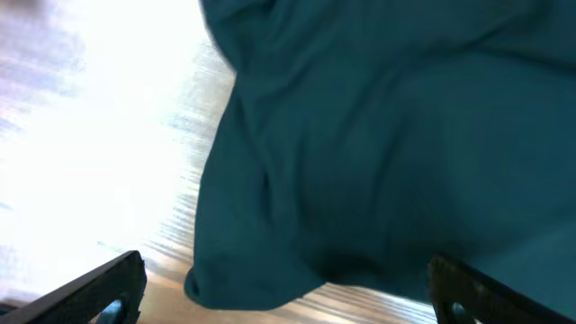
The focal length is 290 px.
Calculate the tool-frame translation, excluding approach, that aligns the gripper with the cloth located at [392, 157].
11 cm to the right; 6 cm down.
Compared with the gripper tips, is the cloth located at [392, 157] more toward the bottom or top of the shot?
Top.
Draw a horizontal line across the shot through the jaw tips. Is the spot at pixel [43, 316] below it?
Yes.
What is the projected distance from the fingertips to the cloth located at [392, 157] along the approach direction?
Approximately 20 cm.
